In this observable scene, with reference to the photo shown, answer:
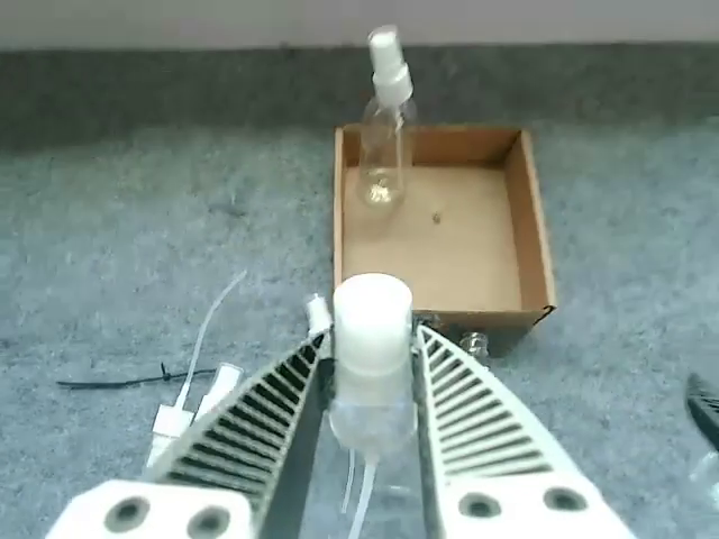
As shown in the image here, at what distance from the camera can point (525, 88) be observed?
0.467 m

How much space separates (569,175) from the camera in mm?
431

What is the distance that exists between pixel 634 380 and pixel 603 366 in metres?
0.022

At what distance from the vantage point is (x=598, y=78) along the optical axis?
472 mm

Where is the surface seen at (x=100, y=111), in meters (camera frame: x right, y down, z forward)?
(-0.230, -0.140, 0.453)

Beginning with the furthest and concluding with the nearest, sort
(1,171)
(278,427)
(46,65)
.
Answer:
(46,65) > (1,171) > (278,427)

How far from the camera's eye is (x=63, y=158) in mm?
434

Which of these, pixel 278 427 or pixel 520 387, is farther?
pixel 520 387

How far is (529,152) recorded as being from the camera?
40.7 centimetres

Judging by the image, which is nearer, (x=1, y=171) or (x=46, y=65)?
(x=1, y=171)

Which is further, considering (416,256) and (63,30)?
(63,30)

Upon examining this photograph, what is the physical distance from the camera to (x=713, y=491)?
335mm

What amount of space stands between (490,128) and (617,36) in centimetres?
20.5

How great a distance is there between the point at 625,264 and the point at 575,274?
4.1 centimetres

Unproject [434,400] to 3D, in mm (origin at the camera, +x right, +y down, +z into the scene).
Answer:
(15, 26, 102)

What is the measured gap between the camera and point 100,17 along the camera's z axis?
0.462m

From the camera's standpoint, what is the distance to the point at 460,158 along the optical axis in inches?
17.18

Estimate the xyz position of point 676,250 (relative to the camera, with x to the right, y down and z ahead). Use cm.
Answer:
(25.2, -1.4, 40.4)

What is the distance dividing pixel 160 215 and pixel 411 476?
279mm

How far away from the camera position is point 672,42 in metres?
0.490

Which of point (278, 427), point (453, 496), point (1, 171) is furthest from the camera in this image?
point (1, 171)

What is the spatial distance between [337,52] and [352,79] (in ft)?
0.116

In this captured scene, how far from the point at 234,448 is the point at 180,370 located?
11.65 inches
